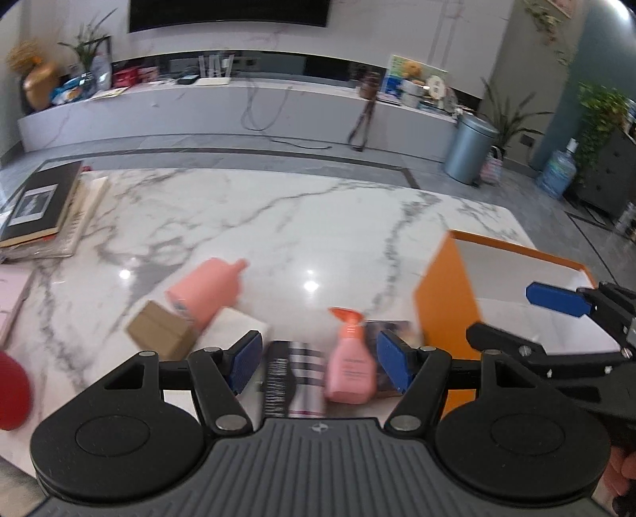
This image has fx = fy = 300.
Q: Along the viewing direction, how far away is the spot at x=190, y=486? [centimetres]
A: 4
Q: which is nearer, the spot at x=535, y=97 or the spot at x=519, y=53
A: spot at x=519, y=53
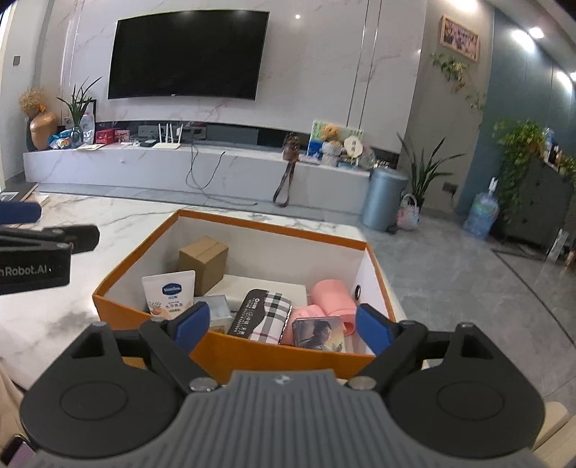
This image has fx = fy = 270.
Q: Along the viewing direction, how far away is the spot at x=350, y=25? [centimetres]
A: 143
